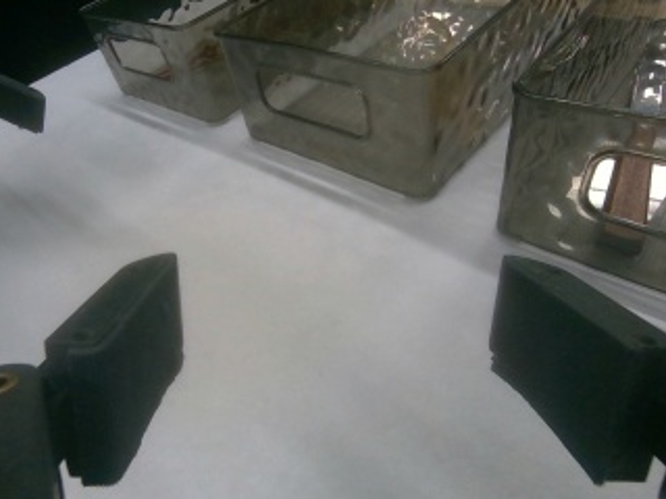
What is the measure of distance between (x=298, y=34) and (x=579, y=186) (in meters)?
0.229

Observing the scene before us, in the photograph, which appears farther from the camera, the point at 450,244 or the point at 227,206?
the point at 227,206

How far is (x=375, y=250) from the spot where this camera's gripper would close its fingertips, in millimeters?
124

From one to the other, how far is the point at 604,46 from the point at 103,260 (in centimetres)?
30.4

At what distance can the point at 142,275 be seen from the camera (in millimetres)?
83

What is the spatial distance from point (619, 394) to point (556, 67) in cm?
17.3

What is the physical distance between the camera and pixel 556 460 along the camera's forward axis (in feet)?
0.517

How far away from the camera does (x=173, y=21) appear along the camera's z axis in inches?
17.20

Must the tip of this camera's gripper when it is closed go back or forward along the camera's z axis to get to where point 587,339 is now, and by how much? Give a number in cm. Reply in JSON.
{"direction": "back", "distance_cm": 3.7}

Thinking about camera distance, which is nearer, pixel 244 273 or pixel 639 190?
pixel 639 190

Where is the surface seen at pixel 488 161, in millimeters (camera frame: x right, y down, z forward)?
(89, -51, 270)

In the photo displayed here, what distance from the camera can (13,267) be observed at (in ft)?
0.866

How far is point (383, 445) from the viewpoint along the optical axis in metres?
0.167

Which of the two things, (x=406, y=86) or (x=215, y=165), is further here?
(x=215, y=165)

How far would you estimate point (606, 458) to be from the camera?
2.87 inches

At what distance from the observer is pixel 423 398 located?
0.177 metres

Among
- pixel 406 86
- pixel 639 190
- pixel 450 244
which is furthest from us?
pixel 450 244

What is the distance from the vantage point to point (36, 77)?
0.558 metres

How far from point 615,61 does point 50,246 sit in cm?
36.7

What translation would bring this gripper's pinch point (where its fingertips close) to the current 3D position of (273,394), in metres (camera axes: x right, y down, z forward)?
(-0.024, 0.053, 0.073)

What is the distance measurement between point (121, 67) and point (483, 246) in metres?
0.334

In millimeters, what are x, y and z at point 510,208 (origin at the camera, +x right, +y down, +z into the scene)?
(81, -19, 216)

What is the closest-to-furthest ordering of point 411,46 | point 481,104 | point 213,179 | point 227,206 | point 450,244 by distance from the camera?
point 450,244 → point 481,104 → point 227,206 → point 213,179 → point 411,46

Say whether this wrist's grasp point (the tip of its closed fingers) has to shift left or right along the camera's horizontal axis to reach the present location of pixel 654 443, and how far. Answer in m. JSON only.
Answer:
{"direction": "right", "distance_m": 0.048}

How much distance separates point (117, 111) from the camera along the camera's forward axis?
39.1 cm

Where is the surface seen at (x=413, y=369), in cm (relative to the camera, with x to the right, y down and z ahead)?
(3.2, 4.9, 18.7)

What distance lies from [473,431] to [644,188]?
0.106 meters
